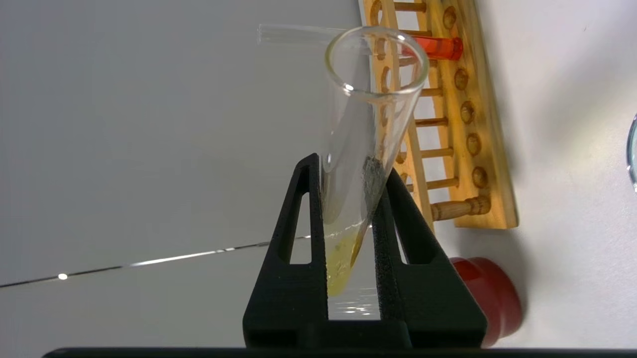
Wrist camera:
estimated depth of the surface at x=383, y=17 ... 26.0 cm
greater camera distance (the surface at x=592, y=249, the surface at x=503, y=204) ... the surface at x=503, y=204
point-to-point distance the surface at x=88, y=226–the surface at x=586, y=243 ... 48.7 cm
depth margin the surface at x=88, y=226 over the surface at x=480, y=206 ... 11.8 cm
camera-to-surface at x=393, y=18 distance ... 25.5 cm
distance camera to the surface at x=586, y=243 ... 21.1 cm
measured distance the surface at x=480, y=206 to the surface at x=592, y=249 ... 7.7 cm
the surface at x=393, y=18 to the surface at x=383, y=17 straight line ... 0.9 cm
